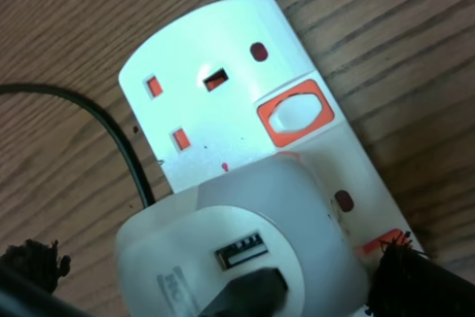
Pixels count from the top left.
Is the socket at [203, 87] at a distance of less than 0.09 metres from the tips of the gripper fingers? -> Yes.
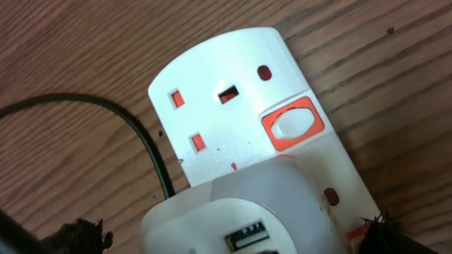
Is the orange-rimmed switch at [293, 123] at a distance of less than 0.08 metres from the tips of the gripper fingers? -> Yes.
